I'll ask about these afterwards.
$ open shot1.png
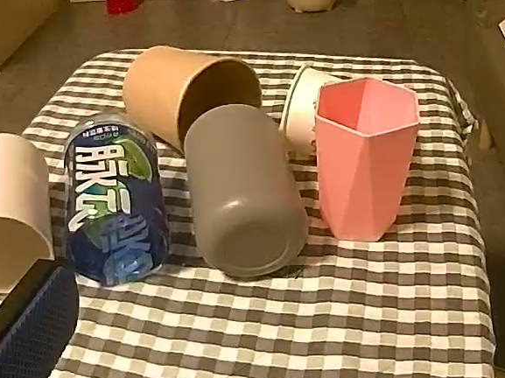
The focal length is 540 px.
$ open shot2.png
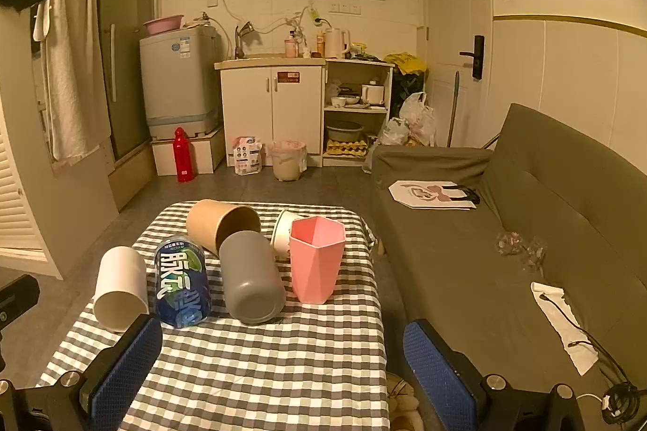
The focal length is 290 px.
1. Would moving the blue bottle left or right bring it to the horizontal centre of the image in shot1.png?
right
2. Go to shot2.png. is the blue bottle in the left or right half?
left
